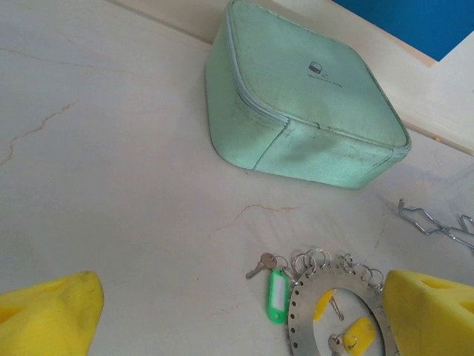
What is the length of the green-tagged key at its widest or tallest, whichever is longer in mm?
47 millimetres
